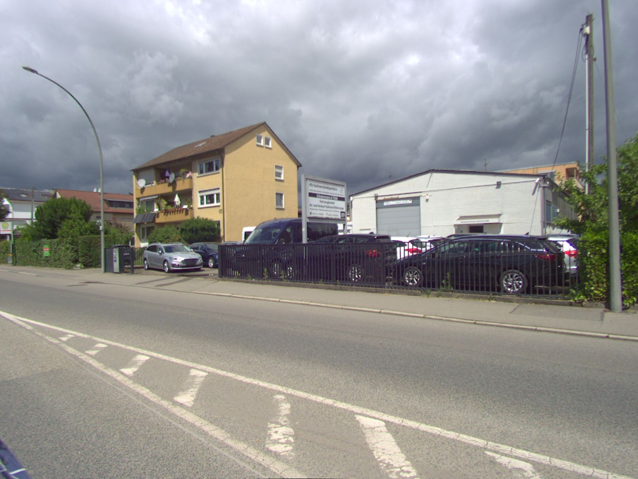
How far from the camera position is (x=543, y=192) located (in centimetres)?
2733

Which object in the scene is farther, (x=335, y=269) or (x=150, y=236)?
(x=150, y=236)

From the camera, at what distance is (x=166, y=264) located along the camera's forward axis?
19779 millimetres

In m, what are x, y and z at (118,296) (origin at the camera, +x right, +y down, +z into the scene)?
(-6.11, 1.68, 11.86)

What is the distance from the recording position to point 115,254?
20.5 metres

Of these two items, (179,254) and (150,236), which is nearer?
(179,254)

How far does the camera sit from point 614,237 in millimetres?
8126

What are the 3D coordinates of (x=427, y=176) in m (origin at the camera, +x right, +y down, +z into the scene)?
(8.56, -4.86, 31.89)

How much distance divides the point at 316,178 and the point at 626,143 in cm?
857

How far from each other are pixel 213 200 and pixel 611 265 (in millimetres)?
33304

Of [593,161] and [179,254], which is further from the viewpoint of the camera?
[179,254]

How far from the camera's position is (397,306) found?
9.23 metres

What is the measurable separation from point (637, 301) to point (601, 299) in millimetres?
570

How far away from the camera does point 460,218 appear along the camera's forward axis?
3035 centimetres

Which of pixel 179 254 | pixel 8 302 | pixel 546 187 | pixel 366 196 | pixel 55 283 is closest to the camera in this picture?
pixel 8 302

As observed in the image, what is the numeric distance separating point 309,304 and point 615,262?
6.46m

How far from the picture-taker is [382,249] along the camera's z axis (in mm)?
11350

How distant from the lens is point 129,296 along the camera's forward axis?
1185 centimetres

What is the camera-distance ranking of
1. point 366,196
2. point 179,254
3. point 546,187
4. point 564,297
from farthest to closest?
point 366,196
point 546,187
point 179,254
point 564,297

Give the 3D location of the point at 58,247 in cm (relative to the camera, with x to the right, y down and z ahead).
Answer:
(-1693, 52, 2509)

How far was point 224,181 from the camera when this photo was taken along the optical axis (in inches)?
1310

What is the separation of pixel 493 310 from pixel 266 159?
103ft

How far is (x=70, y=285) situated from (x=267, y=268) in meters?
8.89
